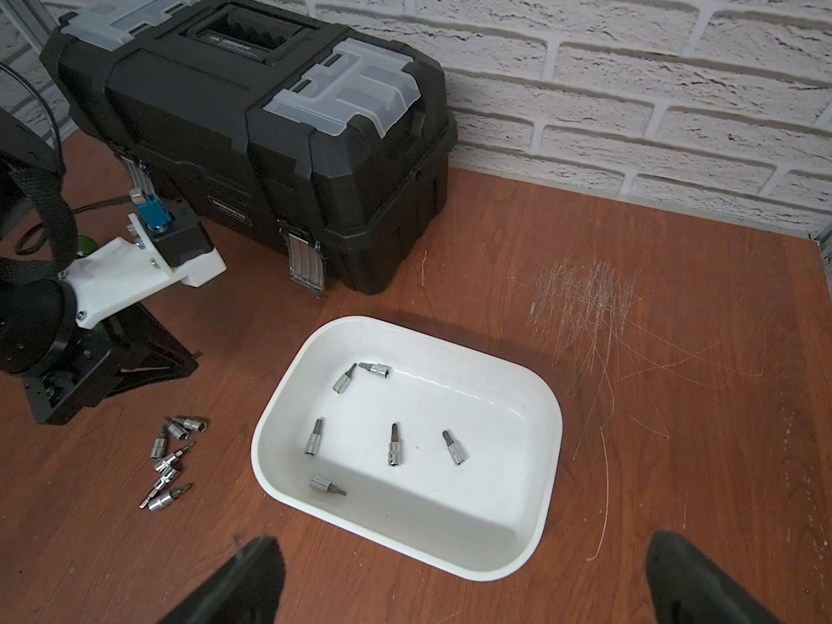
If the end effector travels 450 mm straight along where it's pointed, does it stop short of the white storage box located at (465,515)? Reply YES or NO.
NO
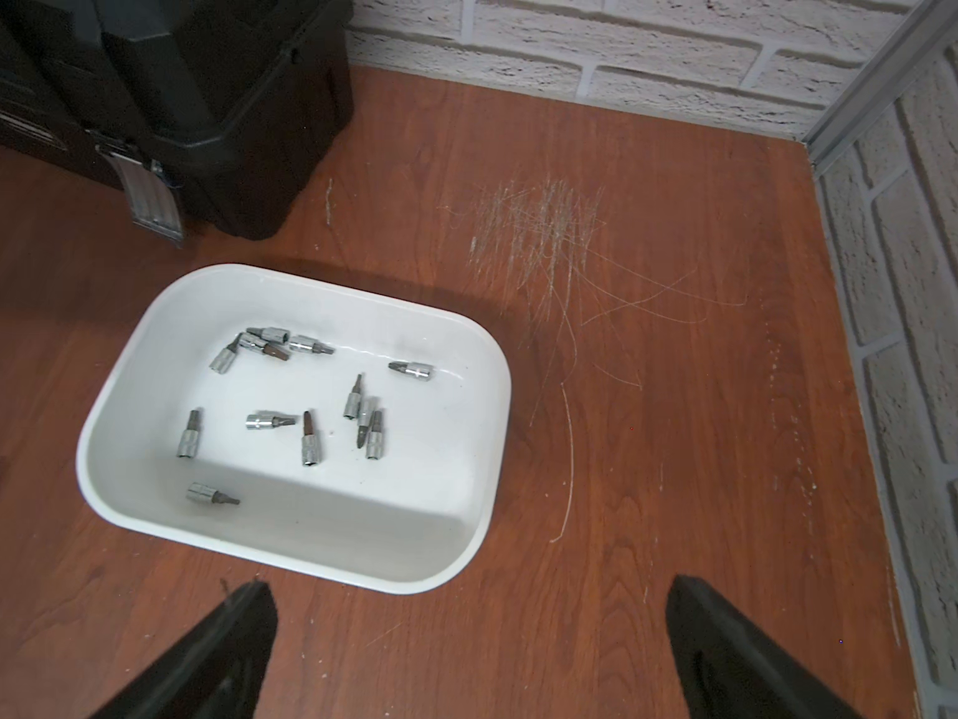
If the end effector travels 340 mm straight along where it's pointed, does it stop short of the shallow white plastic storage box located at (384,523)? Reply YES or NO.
NO
